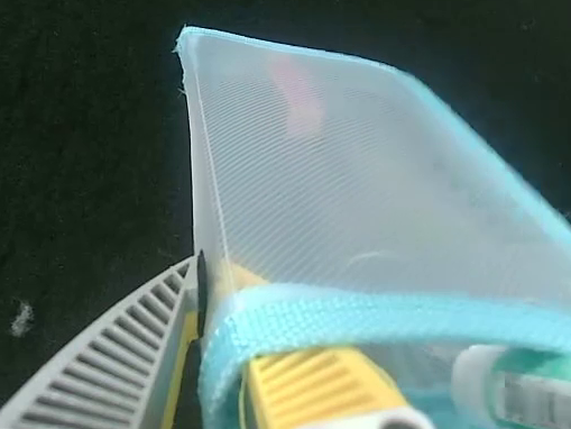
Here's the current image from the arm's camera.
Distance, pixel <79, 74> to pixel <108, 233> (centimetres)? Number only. 8.6
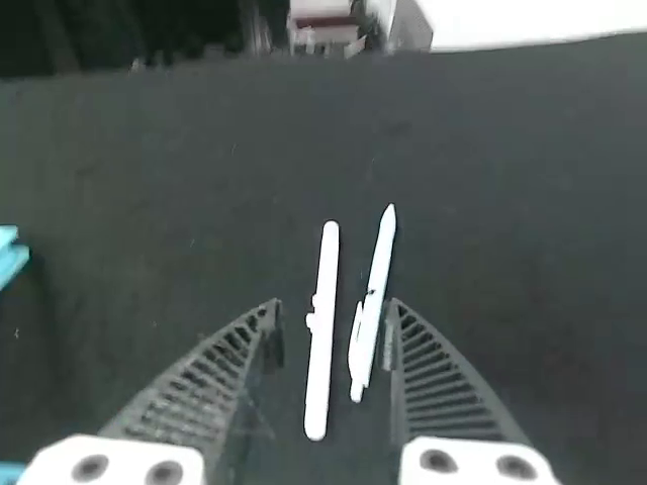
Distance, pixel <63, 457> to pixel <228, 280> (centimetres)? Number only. 23.2
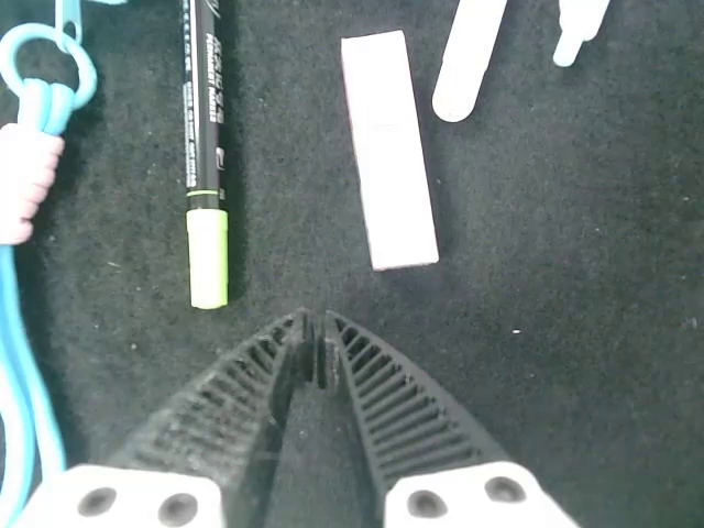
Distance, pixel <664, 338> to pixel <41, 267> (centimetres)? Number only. 17.5
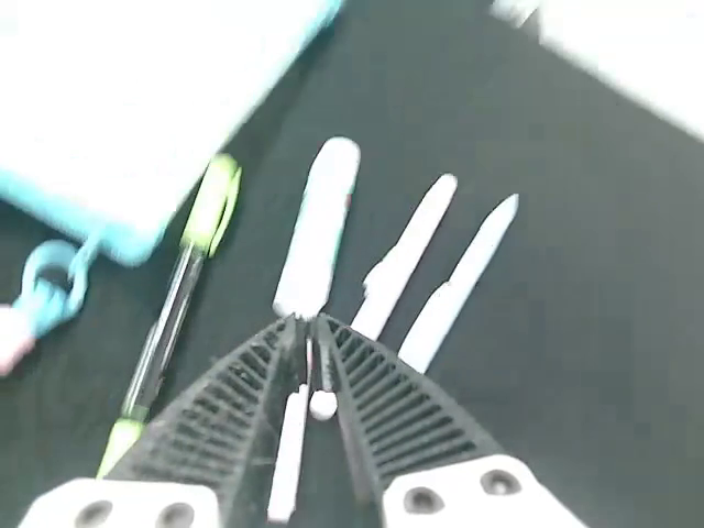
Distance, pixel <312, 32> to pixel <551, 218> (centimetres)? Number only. 18.7
